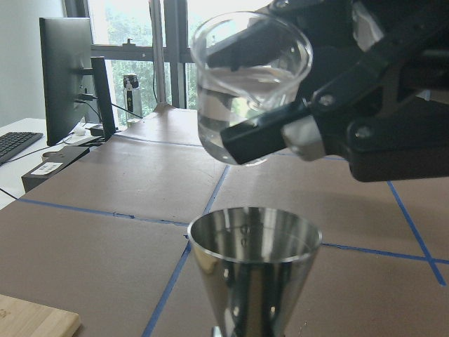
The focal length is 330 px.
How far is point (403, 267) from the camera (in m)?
0.521
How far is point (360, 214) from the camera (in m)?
0.663
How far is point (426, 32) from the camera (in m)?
0.120
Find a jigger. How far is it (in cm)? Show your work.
Position in the image: (264, 287)
Endpoints: (200, 272), (308, 272)
Span in pixels = 308 - 200 = 108 px
Actual span: about 6.4 cm
Depth = focal length * actual span / span in pixels = 330 * 6.4 / 108 = 19.6 cm
